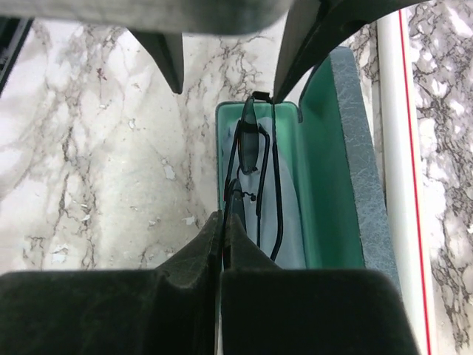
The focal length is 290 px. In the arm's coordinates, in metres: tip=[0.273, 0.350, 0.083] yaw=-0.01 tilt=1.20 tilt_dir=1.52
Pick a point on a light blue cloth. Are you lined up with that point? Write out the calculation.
Light blue cloth: at (291, 258)
Spot straight below the gripper: (223, 236)
Gap right in the image ~ 0.045 m
Gap up in the image ~ -0.018 m
Image right, in the arm's axes = (cos(yaw), sin(yaw)) = (cos(-0.01), sin(-0.01)) = (1.000, -0.010)
Image up, in the arm's axes = (-sin(yaw), cos(yaw)) = (0.010, 1.000)
Move = gap right * image right + gap up * image up = 0.045 * (1.000, -0.010) + (-0.018) * (0.010, 1.000) = (0.045, -0.018) m
Target = tip + move = (0.273, 0.350) + (0.045, -0.018) = (0.318, 0.332) m
Distance to move = sqrt(0.045**2 + (-0.018)**2) = 0.048 m
Lined up (within 0.02 m)? 0.048 >= 0.02, so no
